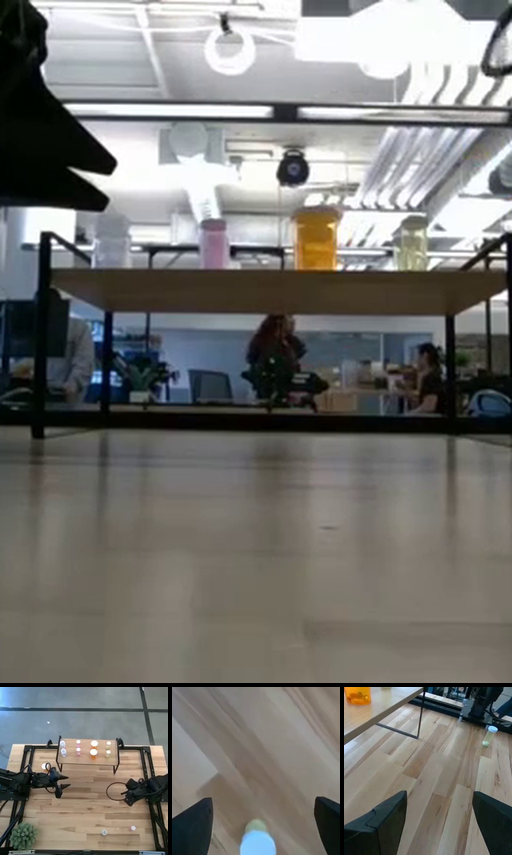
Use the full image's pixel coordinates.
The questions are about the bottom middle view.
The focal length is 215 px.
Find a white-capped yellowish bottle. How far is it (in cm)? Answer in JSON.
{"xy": [256, 844], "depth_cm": 15.4}
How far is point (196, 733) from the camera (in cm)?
21.8
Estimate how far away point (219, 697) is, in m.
0.22
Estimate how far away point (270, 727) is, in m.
0.22
